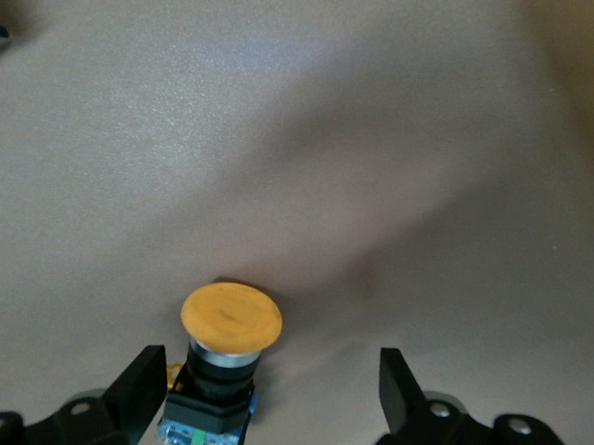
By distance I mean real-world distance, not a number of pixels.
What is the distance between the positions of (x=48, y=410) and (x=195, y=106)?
16.9 centimetres

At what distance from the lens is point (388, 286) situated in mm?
153

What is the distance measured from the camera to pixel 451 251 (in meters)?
0.147

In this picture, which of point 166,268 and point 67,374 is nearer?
point 166,268

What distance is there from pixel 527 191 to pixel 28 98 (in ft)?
0.635

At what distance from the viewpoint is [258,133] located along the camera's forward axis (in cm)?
14.0

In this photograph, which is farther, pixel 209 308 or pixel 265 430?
pixel 265 430

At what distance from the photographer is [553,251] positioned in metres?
0.144

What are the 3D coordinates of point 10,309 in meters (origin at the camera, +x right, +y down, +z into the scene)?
(-0.132, 0.040, 0.172)

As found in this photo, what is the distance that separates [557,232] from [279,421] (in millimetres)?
147

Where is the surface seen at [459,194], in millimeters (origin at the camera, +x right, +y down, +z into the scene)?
(62, -11, 141)

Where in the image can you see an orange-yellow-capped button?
(227,347)

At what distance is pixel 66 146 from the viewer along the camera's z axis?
14.8cm

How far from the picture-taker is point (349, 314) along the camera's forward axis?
0.520 feet

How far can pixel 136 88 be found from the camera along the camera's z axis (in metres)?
0.140

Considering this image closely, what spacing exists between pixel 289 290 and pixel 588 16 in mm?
143

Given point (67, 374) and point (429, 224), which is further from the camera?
point (67, 374)

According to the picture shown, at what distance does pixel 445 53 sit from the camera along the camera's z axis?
12.8cm
